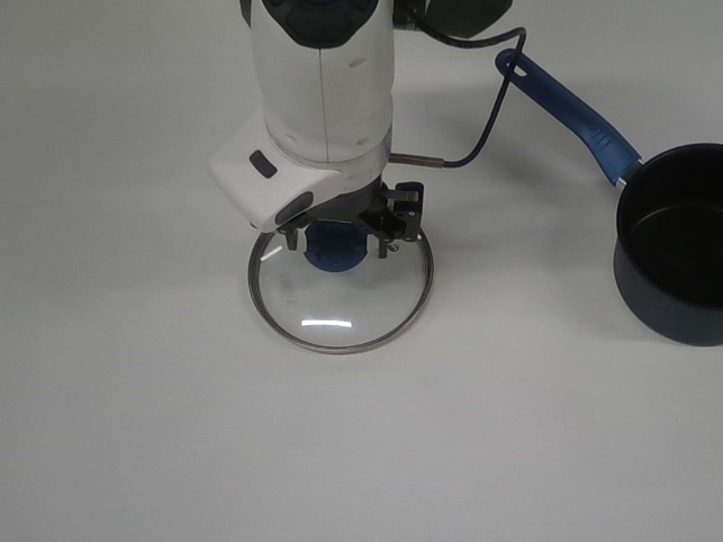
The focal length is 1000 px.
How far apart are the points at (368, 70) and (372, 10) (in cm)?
3.6
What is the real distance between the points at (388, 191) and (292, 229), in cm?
9.7
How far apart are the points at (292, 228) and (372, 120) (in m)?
0.22
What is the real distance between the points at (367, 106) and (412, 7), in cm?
8.1
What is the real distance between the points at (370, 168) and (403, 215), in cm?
11.2
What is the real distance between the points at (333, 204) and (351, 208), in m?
0.02
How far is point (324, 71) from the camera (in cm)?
58.0
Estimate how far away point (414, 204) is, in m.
0.80
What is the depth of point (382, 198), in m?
0.80
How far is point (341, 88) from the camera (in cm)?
59.6
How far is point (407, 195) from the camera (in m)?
0.81
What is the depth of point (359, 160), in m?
0.68
